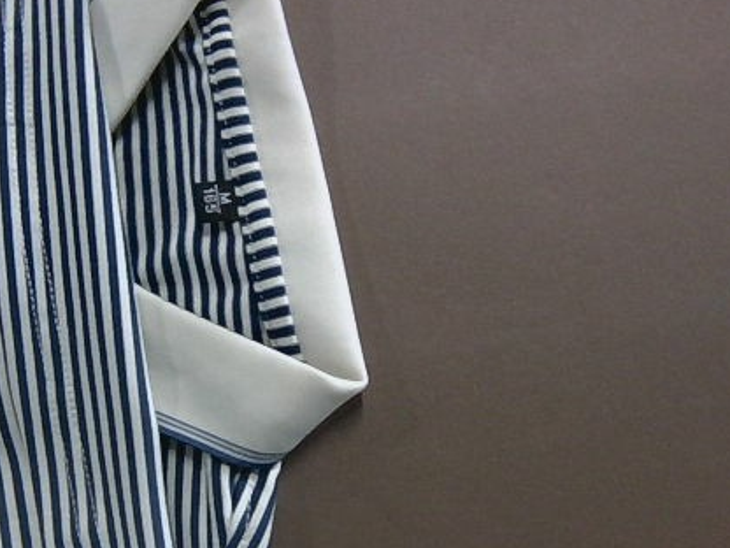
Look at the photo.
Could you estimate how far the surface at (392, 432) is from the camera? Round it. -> The depth is 27 centimeters.
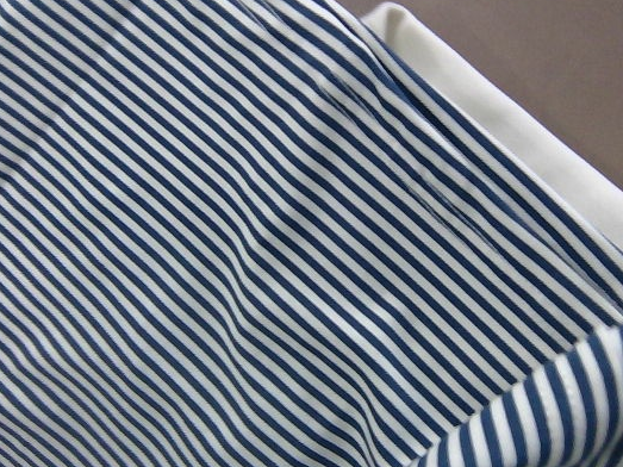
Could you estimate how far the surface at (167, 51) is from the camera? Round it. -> The depth is 24 centimeters.
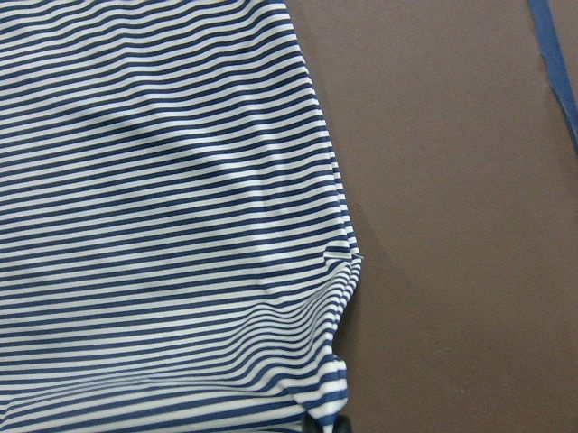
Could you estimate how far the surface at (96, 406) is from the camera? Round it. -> The depth is 21 centimeters.
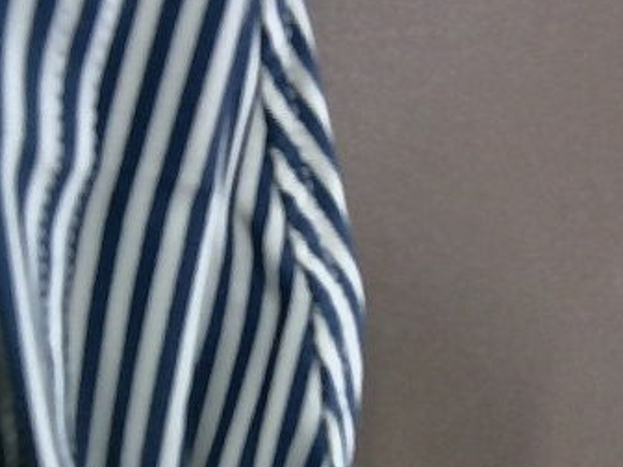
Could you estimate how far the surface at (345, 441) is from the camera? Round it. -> The depth is 14 centimeters.
